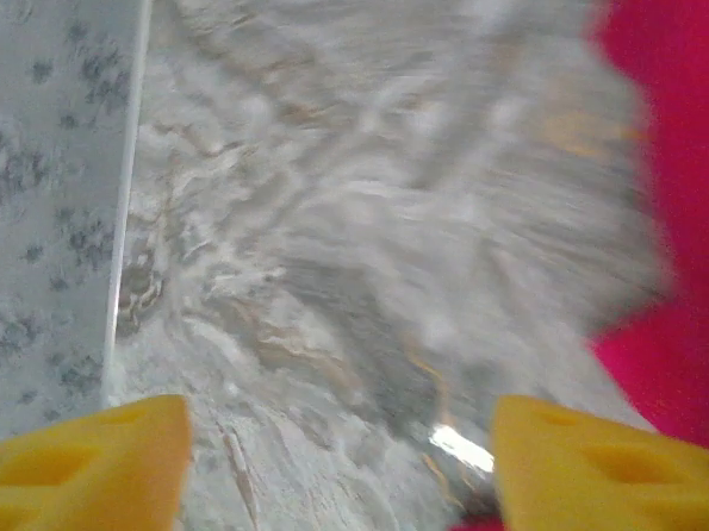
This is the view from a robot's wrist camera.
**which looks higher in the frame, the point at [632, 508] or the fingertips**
The fingertips

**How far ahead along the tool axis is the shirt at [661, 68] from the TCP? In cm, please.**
Approx. 5.8 centimeters

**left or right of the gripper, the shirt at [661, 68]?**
Right

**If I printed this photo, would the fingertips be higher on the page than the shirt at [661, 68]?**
No

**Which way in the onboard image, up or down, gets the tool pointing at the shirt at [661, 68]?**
Up

